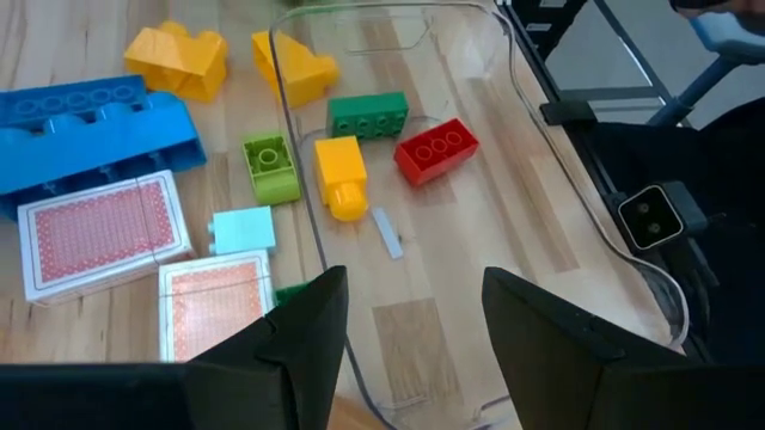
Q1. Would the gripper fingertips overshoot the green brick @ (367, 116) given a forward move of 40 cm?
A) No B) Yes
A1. B) Yes

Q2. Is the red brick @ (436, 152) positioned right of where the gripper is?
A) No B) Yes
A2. B) Yes

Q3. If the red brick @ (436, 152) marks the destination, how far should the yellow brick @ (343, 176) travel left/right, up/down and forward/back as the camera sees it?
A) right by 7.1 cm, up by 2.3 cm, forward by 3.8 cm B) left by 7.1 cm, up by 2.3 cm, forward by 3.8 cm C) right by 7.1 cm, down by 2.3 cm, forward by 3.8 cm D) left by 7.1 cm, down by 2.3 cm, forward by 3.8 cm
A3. A) right by 7.1 cm, up by 2.3 cm, forward by 3.8 cm

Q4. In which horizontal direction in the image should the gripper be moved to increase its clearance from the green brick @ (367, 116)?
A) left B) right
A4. B) right

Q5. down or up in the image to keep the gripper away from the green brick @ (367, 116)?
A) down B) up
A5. A) down

